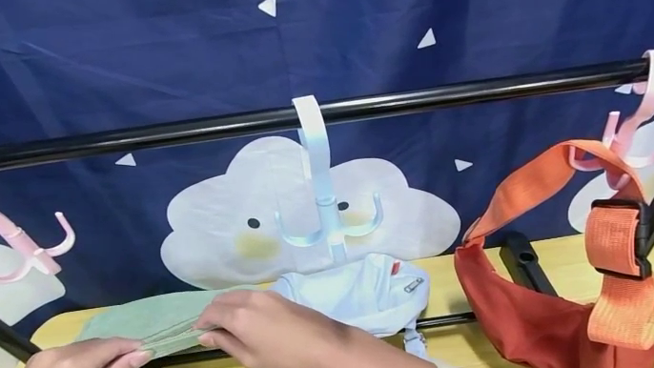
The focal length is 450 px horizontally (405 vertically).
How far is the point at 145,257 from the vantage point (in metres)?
0.697

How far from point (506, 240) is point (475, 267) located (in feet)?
0.577

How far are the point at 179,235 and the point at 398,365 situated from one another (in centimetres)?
42.5

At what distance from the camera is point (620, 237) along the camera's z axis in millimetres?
307

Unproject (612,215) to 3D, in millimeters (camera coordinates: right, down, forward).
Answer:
(208, 25, 315)

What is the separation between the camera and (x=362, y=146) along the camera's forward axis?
0.580m

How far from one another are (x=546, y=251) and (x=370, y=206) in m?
0.272

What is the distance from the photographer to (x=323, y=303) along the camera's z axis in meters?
0.595

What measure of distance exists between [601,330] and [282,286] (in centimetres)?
44.2

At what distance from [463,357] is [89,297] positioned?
1.990 feet

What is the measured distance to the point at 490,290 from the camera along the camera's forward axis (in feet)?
1.649

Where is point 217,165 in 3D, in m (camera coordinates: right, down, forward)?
(-0.145, -0.025, 0.607)

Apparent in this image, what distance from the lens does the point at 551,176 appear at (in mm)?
368

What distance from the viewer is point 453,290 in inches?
25.87

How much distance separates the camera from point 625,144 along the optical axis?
0.316 m

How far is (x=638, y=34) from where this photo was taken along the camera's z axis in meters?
0.516

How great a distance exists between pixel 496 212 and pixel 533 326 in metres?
0.168

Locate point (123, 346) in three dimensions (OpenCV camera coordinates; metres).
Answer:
(-0.179, 0.158, 0.386)
